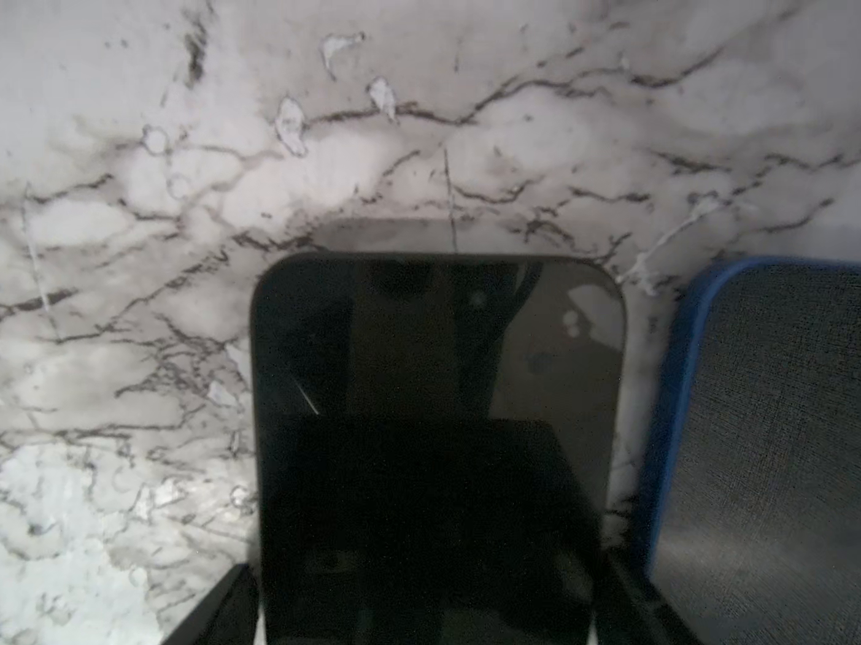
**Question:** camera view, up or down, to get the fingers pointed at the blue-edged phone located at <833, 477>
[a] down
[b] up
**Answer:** b

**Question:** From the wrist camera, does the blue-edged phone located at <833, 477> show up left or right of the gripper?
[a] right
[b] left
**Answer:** a

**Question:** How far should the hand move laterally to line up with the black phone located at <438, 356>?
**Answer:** 9 millimeters right

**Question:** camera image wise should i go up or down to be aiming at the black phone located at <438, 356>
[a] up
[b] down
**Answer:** a

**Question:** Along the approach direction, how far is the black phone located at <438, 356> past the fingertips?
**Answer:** 8 millimeters

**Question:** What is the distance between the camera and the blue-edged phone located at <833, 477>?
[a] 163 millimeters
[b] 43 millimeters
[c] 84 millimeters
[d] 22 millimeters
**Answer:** c

